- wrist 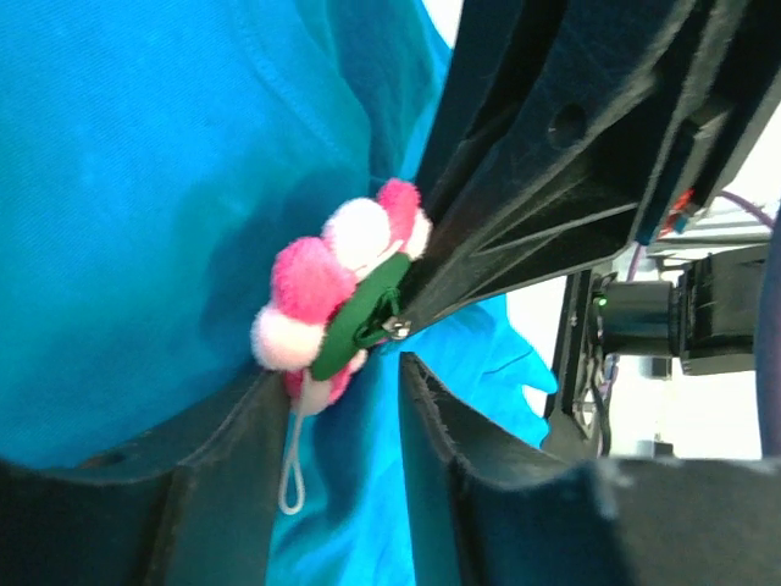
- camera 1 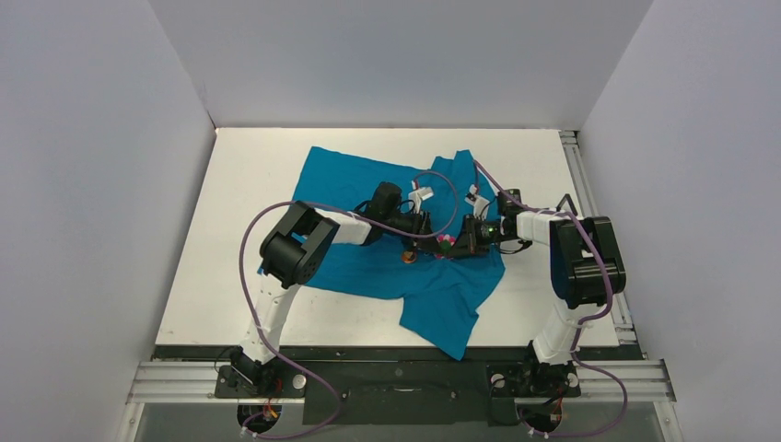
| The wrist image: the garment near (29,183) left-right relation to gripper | Left |
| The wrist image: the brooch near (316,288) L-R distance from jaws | 4 mm to the left |
